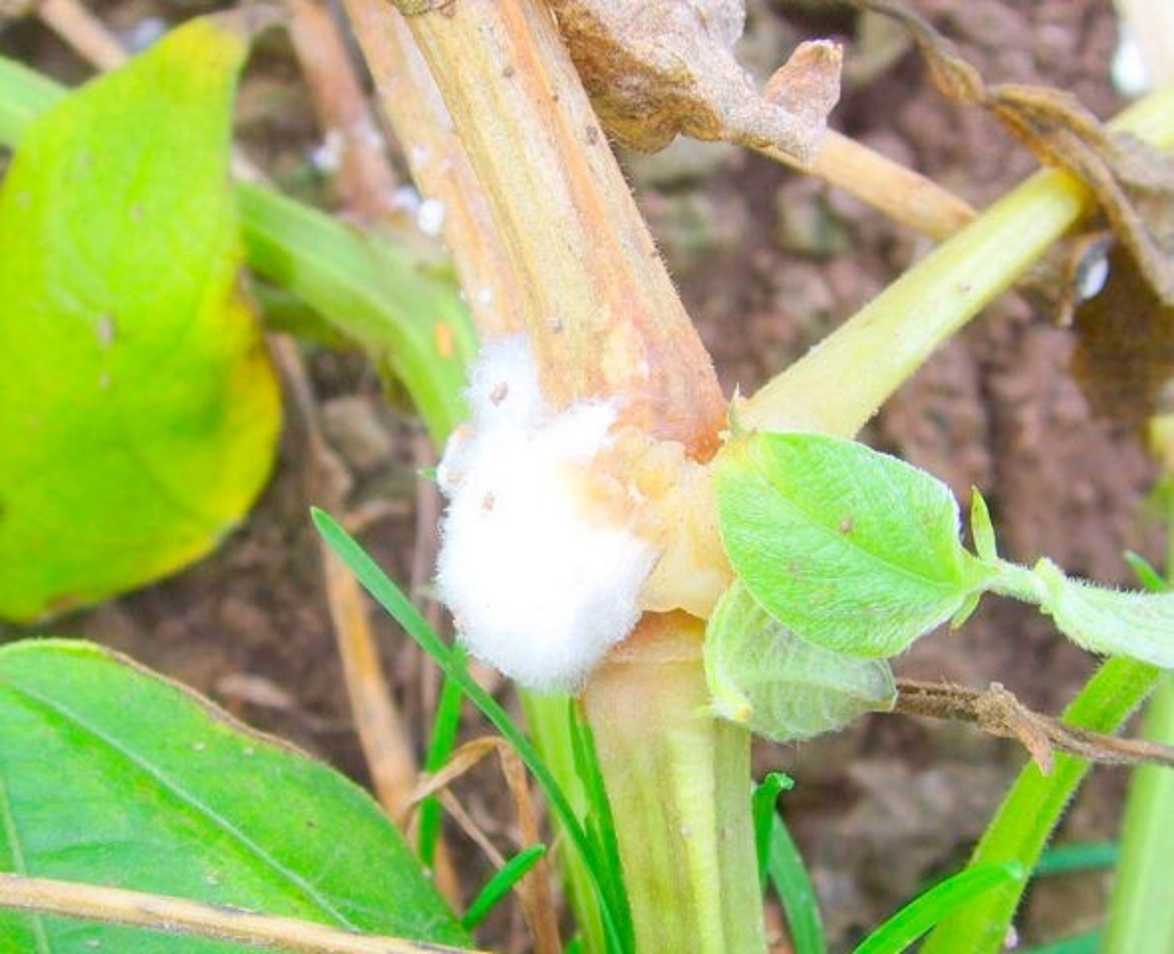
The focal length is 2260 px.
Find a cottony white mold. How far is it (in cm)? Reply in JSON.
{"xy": [533, 531], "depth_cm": 15.2}
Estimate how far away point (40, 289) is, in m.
0.210
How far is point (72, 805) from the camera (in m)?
0.164
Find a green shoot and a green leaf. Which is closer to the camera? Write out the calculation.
Green shoot: at (440, 760), depth ~ 18.3 cm
Green leaf: at (843, 541), depth ~ 14.0 cm
Depths: 14.0 < 18.3
Closer to the camera: green leaf
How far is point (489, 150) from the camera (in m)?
0.155
